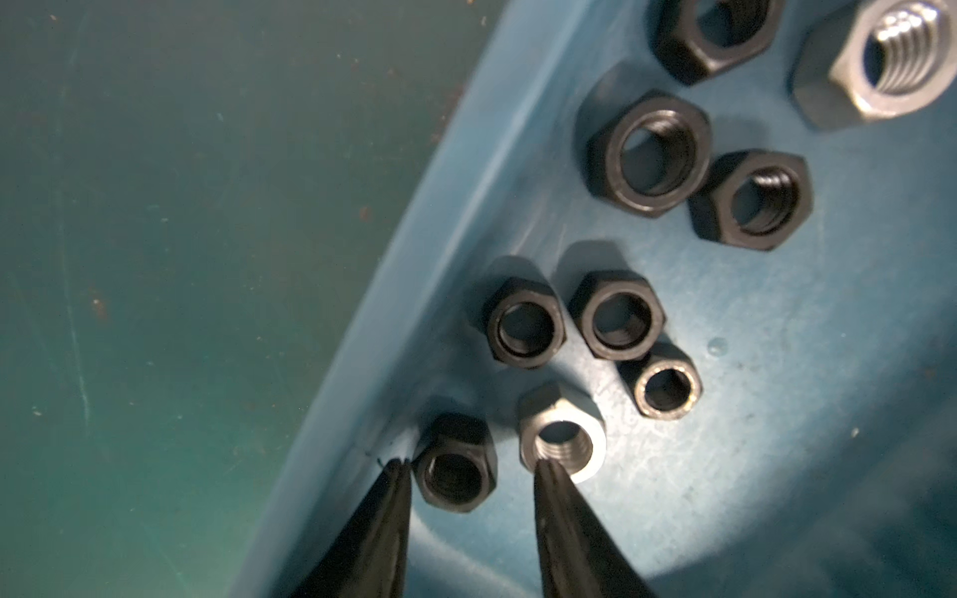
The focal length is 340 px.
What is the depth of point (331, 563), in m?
0.06
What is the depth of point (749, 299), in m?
0.09
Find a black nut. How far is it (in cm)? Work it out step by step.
Position in the image: (456, 462)
Edges: (421, 451), (496, 476)
Apparent size = √((496 − 421)² + (476 − 451)²) = 79 px
Physical size ≈ 2.2 cm
Depth = focal length × physical size / apparent size = 340 × 2.2 / 79 = 9.5 cm
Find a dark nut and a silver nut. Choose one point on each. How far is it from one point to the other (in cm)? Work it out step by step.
Dark nut: at (752, 206), depth ≈ 8.5 cm
Silver nut: at (559, 418), depth ≈ 8.9 cm
Offset across the image ≈ 7.1 cm
Depth offset = 8.9 − 8.5 = 0.4 cm
Total distance = √(offset across the image² + depth offset²) = √(7.1² + 0.4²) = 7.1 cm
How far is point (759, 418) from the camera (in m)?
0.10
